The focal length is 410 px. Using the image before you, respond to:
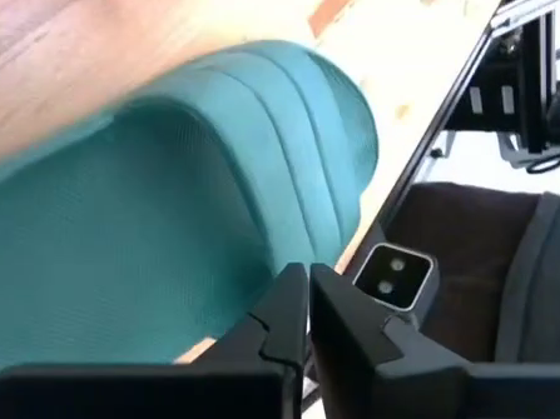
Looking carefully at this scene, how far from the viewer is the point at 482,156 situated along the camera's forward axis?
9.566 ft

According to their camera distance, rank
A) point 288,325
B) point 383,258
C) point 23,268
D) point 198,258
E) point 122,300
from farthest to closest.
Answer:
point 383,258
point 198,258
point 122,300
point 23,268
point 288,325

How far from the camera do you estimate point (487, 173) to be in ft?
9.950

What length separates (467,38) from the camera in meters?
0.392

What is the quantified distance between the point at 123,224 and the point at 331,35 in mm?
171

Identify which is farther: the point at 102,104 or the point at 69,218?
the point at 102,104

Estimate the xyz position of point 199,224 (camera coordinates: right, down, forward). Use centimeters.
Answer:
(-3.0, 0.6, 15.0)

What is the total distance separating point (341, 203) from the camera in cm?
17.0

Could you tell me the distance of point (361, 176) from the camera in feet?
0.717

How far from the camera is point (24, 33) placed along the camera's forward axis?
0.414 ft

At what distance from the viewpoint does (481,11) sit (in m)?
0.406

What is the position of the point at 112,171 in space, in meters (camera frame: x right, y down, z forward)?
(-0.052, -0.012, 0.124)

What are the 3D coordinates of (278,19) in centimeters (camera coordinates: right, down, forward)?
(-0.1, -9.6, 20.5)

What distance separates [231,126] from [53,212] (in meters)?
0.057

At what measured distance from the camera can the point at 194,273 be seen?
6.11 inches

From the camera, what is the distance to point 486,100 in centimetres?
59.8

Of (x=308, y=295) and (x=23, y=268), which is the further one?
(x=23, y=268)

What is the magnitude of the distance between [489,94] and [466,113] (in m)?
0.047

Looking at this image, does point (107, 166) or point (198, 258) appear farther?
point (198, 258)

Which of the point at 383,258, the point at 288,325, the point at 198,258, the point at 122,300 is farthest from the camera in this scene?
the point at 383,258

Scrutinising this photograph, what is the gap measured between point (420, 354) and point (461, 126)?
0.672 metres

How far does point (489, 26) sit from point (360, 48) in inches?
10.12

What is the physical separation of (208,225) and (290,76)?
0.204ft
